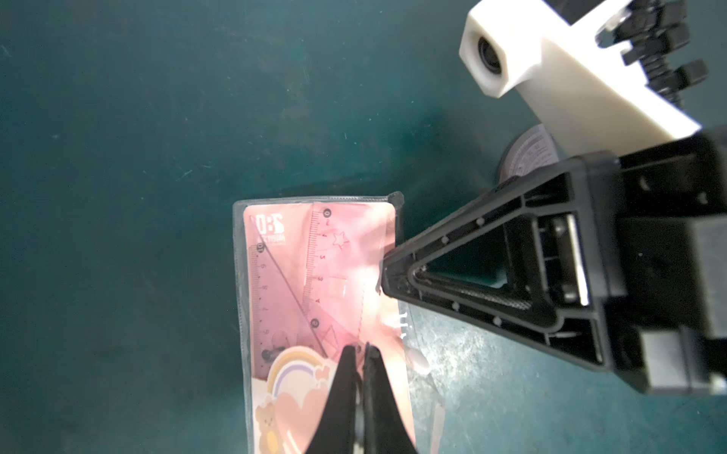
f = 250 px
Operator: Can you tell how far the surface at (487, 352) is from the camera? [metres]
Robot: 0.147 m
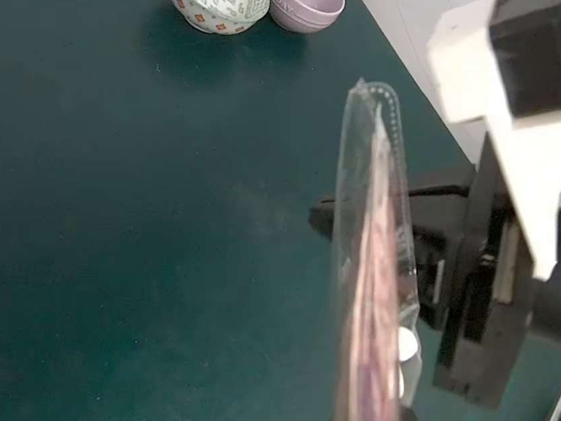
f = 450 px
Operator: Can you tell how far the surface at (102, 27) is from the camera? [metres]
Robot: 0.474 m
